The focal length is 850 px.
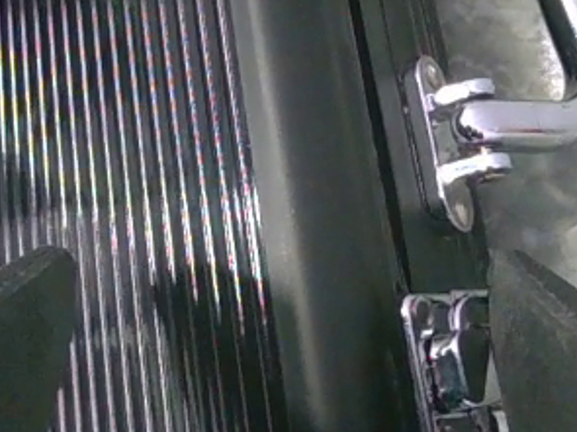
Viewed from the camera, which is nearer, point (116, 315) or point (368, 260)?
point (368, 260)

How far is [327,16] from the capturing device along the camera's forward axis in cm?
15.5

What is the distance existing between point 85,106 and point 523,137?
0.089m

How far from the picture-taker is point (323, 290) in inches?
5.49

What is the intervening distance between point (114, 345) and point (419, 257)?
0.199 feet

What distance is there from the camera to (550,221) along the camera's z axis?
0.600ft

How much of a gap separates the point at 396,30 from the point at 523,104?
3.0 centimetres

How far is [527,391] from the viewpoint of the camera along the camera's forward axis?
122 millimetres

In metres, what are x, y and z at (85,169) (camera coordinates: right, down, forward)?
(-0.042, -0.010, 0.175)

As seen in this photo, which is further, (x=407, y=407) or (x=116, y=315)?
(x=116, y=315)

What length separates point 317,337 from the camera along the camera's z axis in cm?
13.7

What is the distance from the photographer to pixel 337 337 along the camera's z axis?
13.8cm

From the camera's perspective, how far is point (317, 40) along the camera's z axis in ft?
0.501

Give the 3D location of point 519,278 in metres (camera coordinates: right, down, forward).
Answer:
(0.035, 0.009, 0.128)

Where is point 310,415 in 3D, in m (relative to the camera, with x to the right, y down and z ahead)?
(0.003, 0.031, 0.135)

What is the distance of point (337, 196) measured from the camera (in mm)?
145

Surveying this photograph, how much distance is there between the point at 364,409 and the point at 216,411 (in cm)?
2.7

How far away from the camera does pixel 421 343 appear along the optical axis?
0.464 feet

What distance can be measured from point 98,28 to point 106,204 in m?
0.038

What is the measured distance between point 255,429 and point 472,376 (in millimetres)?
37
